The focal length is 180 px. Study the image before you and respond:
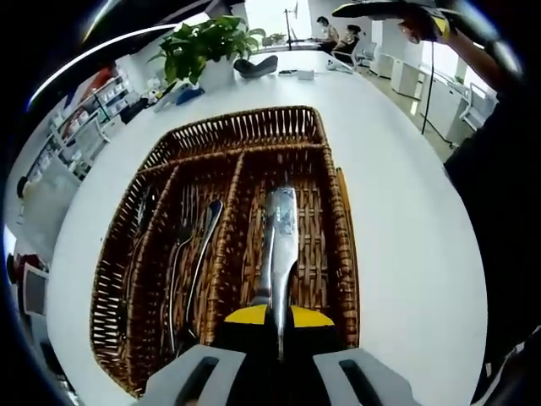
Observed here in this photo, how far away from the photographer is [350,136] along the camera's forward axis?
0.815 feet

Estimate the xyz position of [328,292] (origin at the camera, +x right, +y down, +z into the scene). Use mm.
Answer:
(38, 59, 134)

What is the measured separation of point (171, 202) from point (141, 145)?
39.0cm

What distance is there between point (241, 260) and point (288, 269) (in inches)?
2.11

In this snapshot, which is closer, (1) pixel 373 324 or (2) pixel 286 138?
(1) pixel 373 324

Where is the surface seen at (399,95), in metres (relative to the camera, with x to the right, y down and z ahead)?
(1.932, -2.046, 1.908)

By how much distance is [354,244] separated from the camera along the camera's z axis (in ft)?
0.511

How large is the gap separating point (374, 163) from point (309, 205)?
122mm

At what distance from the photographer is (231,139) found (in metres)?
0.258

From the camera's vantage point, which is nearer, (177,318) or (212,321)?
(212,321)

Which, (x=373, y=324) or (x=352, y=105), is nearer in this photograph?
(x=373, y=324)

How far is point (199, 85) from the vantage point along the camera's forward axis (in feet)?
1.542

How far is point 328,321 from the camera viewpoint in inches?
3.26

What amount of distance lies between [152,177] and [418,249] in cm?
34.2

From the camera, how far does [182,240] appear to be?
177mm

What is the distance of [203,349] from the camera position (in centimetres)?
5.4

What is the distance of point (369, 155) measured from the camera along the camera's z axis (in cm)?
22.3
